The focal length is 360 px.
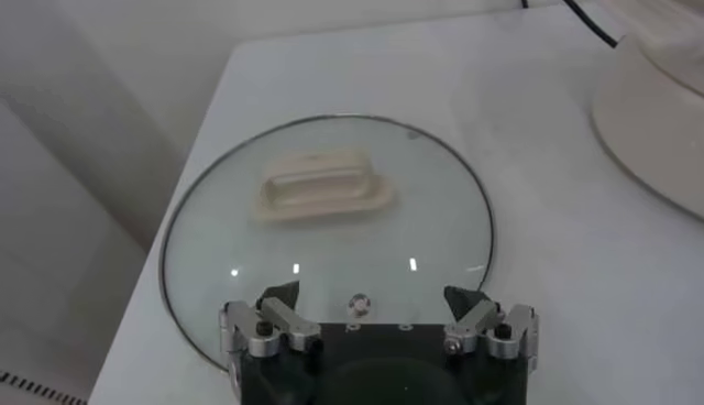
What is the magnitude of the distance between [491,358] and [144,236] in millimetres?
934

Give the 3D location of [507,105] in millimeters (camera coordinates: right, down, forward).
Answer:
(170, -109, 397)

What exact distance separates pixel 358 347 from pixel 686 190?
0.290m

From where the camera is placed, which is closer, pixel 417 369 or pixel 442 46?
pixel 417 369

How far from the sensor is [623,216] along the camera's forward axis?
293 mm

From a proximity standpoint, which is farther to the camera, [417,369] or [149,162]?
[149,162]

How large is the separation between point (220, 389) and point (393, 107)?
322 millimetres

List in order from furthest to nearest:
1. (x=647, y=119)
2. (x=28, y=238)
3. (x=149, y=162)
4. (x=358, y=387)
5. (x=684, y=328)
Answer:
(x=149, y=162)
(x=28, y=238)
(x=647, y=119)
(x=684, y=328)
(x=358, y=387)

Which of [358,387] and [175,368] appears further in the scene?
[175,368]

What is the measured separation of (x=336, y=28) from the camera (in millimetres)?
556

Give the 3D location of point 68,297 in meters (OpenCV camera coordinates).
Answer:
(-0.421, 0.138, 0.529)

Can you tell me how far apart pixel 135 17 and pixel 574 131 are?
60.3cm

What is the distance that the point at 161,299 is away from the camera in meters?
0.282

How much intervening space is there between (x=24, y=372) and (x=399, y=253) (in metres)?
0.526

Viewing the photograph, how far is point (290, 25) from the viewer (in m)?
0.551

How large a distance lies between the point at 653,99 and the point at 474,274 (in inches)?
7.60

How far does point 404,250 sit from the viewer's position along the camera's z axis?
0.945 ft

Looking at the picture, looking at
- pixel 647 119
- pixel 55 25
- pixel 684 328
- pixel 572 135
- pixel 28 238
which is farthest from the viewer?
pixel 55 25

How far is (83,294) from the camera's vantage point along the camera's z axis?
1.825 ft

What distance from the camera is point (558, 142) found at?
0.353m

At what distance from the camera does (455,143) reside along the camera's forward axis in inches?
14.50

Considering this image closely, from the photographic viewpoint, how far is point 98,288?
58.7 cm

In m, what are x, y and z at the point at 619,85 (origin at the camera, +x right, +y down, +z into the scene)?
(0.231, -0.103, 0.311)
